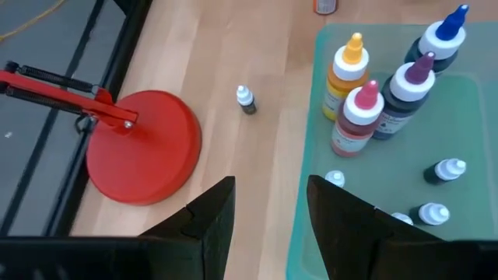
**gripper axis vs the tiny white-capped bottle at x=245, y=99: inside 0.04 meters? Return JSON.**
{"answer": true}

**How far forward, along the gripper's axis, is the tiny white-capped bottle at x=245, y=99 from the tips of the jaws (metres)? No need to be exact. Return JSON.**
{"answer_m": 0.19}

